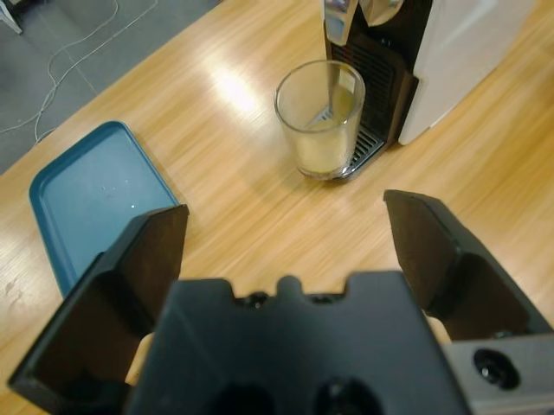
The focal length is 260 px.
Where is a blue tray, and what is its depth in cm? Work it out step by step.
Position in the image: (102, 181)
Edge pixels: (43, 241), (147, 157)
Apparent size = √((147 - 43)² + (241 - 157)²) = 134 px
Real size ≈ 16.9 cm
Depth = focal length · real size / apparent size = 260 · 16.9 / 134 = 32.8 cm
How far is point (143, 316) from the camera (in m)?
0.084
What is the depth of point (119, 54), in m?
1.692
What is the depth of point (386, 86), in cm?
21.2
